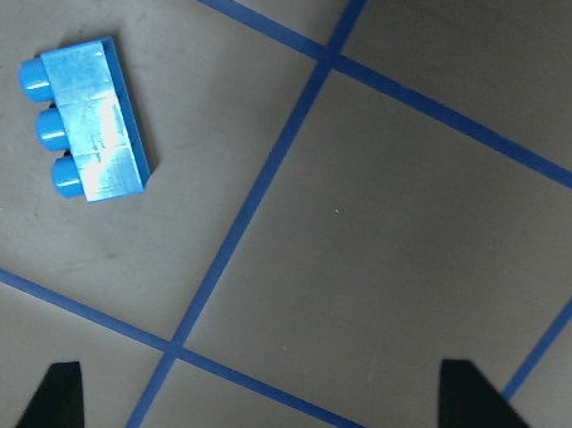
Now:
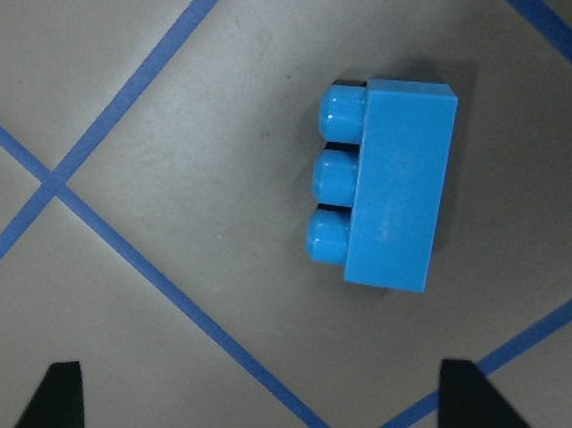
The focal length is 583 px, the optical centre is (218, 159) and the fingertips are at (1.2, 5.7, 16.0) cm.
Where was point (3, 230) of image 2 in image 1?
out of view
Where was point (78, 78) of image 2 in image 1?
out of view
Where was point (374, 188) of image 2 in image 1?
[78, 127]
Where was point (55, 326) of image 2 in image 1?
out of view
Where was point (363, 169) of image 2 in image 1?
[64, 115]
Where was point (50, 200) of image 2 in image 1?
out of view
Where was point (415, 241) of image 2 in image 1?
[122, 155]
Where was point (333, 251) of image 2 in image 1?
[74, 185]
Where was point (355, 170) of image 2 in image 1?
[60, 118]
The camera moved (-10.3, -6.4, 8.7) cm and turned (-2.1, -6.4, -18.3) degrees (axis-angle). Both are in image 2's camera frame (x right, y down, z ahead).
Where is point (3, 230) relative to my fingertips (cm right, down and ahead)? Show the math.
In image 1: out of view, so can't triangulate
Estimated depth ≈ 34.9 cm
Right of the camera = (x - centre x) · depth / focal length = (3 - 218) · 34.9 / 583 = -12.9 cm
Down from the camera = (y - centre y) · depth / focal length = (230 - 159) · 34.9 / 583 = 4.3 cm
Offset = (right, down, depth) - fingertips = (-12.9, 4.3, 34.9) - (1.2, 5.7, 16.0) = (-14.1, -1.4, 18.9) cm
Between the fingers? no
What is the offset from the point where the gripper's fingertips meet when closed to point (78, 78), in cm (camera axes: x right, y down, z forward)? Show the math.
In image 1: out of view, so can't triangulate
Estimated depth ≈ 31.0 cm
Right of the camera = (x - centre x) · depth / focal length = (78 - 218) · 31.0 / 583 = -7.4 cm
Down from the camera = (y - centre y) · depth / focal length = (78 - 159) · 31.0 / 583 = -4.3 cm
Offset = (right, down, depth) - fingertips = (-7.4, -4.3, 31.0) - (1.2, 5.7, 16.0) = (-8.6, -10.0, 15.0) cm
Between the fingers? no
